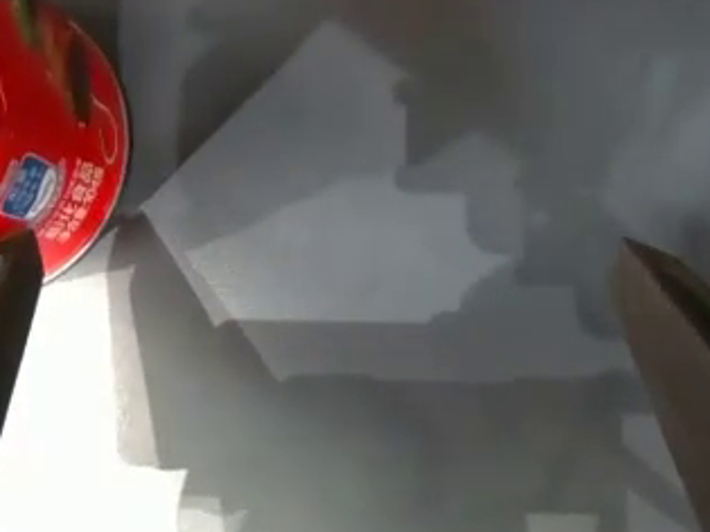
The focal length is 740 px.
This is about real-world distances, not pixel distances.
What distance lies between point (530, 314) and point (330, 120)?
0.067 metres

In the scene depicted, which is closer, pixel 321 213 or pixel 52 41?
pixel 52 41

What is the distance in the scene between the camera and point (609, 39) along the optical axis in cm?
18.9

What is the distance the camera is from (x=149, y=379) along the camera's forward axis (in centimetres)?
16.9

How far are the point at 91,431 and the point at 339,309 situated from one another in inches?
2.56

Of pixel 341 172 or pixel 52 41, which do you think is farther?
pixel 341 172

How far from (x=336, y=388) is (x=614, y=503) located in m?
0.068

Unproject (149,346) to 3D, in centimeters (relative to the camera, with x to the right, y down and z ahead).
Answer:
(-4.9, 1.9, 17.1)

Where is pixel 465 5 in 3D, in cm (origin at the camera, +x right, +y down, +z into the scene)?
(2.7, -6.5, 18.7)

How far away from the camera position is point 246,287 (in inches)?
6.85

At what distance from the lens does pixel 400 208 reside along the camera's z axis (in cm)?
17.9

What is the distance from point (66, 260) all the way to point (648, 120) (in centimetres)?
14.2

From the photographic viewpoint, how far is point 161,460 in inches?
6.59

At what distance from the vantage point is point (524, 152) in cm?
18.4

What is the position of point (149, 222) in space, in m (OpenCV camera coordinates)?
(-0.050, -0.011, 0.175)

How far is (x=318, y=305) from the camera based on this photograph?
0.573 feet

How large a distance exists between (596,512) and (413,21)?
125mm

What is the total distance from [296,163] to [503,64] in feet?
0.186

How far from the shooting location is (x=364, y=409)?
0.172 m

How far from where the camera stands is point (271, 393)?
0.171 m

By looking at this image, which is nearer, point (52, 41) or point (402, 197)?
point (52, 41)
